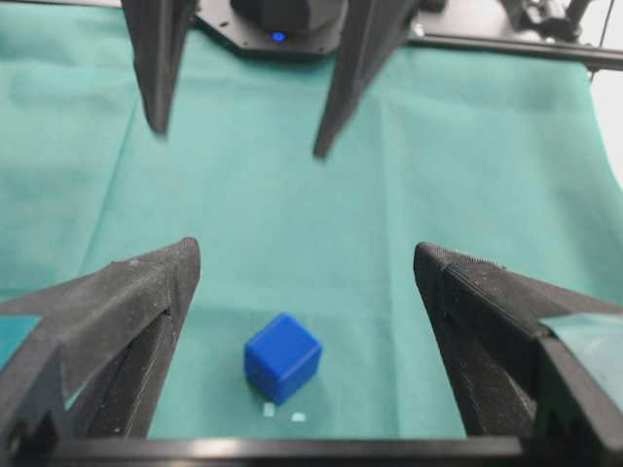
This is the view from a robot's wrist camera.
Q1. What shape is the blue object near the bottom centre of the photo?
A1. It is shaped like a cube.

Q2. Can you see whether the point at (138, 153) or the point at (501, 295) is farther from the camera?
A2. The point at (138, 153)

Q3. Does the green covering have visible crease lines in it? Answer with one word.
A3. Yes

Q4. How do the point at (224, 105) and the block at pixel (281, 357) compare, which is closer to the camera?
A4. The block at pixel (281, 357)

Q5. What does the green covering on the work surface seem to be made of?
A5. Fabric or cloth

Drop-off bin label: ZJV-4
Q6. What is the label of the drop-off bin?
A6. The drop-off bin is labelled ZJV-4.

